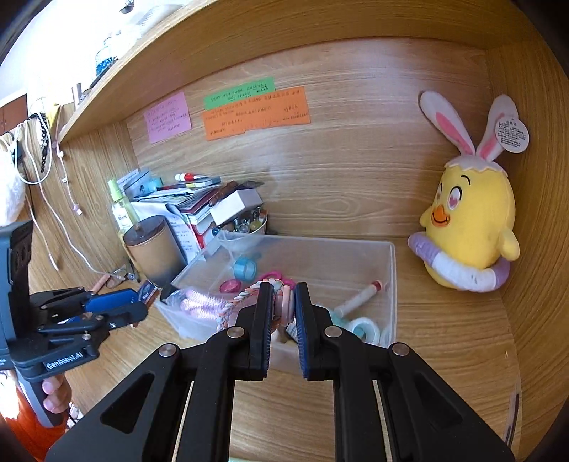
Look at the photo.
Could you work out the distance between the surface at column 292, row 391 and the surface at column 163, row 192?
39.8 cm.
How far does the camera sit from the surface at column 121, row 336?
27.1 cm.
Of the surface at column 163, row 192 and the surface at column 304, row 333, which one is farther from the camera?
The surface at column 163, row 192.
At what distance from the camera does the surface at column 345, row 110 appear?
28.8 cm.
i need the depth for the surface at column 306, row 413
16.4 cm.
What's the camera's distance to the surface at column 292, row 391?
18.9 cm.
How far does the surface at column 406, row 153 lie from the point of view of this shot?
28.9 cm.
